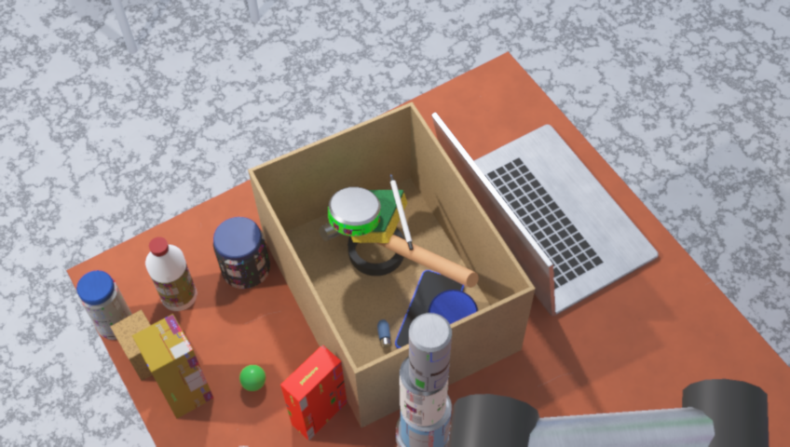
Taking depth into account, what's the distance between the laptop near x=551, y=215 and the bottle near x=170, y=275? 68 cm.
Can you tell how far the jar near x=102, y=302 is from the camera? 163 cm.
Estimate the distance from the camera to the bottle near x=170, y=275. 166 cm.
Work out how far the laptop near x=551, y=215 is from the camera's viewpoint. 184 cm.
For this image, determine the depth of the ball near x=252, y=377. 165 cm.
